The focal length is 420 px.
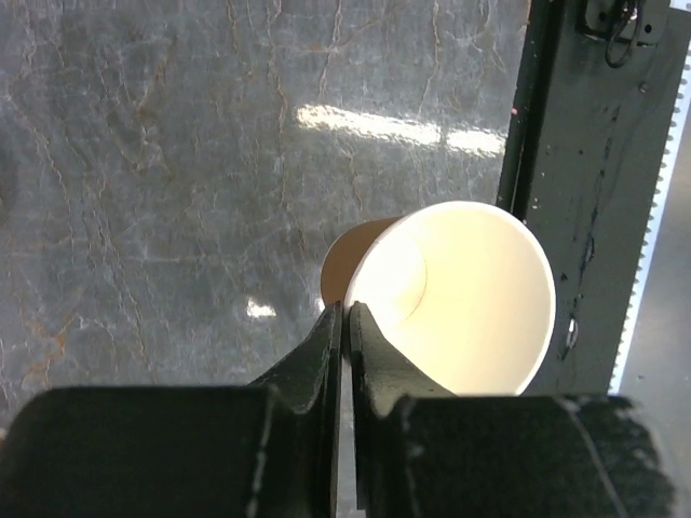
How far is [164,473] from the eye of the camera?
0.03m

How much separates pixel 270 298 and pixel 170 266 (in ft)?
0.23

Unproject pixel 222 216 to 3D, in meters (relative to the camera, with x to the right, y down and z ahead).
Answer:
(-0.087, -0.030, 0.286)

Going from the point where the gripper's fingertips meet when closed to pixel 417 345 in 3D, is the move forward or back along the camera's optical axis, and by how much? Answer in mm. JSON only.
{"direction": "forward", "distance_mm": 61}

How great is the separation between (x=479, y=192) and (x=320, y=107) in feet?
0.44

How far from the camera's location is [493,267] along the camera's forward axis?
183 mm

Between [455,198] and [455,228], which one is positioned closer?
[455,228]

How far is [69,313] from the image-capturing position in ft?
0.91

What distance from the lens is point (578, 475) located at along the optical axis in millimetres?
30

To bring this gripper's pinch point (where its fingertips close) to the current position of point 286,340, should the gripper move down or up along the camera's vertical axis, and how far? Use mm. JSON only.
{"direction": "down", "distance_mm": 40}

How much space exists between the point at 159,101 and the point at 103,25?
52 millimetres

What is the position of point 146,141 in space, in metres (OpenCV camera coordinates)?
(-0.131, -0.076, 0.268)

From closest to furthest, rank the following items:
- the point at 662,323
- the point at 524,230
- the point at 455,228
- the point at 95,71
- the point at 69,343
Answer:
1. the point at 524,230
2. the point at 455,228
3. the point at 95,71
4. the point at 69,343
5. the point at 662,323

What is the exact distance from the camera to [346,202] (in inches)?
11.83

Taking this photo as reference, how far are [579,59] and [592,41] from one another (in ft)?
0.05

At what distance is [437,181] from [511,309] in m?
0.15

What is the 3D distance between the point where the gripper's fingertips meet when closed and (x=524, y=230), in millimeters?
73

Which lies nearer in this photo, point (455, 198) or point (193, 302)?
point (193, 302)

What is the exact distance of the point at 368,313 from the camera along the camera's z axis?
0.13 metres

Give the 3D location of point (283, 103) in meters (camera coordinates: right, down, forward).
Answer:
(-0.046, -0.105, 0.281)

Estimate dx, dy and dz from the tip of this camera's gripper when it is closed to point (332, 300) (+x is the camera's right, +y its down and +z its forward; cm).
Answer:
(-0.8, 0.1, 5.1)

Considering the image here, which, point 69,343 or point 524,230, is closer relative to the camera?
point 524,230

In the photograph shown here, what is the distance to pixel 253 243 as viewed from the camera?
11.52 inches

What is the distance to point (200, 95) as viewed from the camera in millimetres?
270

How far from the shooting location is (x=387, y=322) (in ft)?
0.73

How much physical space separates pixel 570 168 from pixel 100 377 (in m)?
0.38

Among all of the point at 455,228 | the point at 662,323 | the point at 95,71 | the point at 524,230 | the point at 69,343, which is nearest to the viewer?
the point at 524,230
